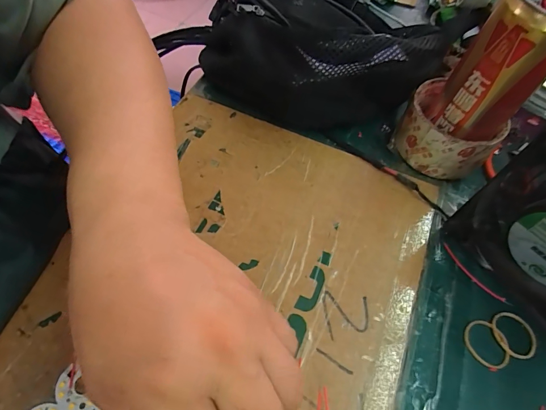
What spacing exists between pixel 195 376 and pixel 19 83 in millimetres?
250

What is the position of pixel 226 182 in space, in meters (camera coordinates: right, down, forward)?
(-0.040, -0.020, 0.290)

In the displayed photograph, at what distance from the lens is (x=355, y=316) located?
0.239 m

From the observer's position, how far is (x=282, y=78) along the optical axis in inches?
11.67

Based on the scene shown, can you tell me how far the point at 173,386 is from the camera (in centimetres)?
12.3

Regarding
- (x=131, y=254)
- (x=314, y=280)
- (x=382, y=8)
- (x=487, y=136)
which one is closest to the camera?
(x=131, y=254)

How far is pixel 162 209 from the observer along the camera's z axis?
17.5cm

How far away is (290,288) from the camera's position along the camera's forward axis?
9.72 inches

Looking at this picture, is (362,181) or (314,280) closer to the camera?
(314,280)

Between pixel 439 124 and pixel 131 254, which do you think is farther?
pixel 439 124

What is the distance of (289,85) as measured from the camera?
0.974ft

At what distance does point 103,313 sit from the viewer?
5.37 inches

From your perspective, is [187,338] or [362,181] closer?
[187,338]

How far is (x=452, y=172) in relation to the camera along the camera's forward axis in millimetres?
303

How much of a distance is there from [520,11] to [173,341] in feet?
0.893

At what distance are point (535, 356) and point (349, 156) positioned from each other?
0.674 ft

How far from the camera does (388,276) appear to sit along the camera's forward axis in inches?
10.06

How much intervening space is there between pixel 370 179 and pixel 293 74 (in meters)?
0.114

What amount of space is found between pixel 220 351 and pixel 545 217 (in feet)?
0.693

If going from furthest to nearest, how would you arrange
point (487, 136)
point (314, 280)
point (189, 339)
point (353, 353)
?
point (487, 136) > point (314, 280) > point (353, 353) > point (189, 339)

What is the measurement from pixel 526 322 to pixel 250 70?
305mm

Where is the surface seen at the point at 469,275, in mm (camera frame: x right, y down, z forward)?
(155, 56, 266)

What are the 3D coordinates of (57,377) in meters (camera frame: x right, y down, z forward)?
(-0.133, 0.106, 0.208)
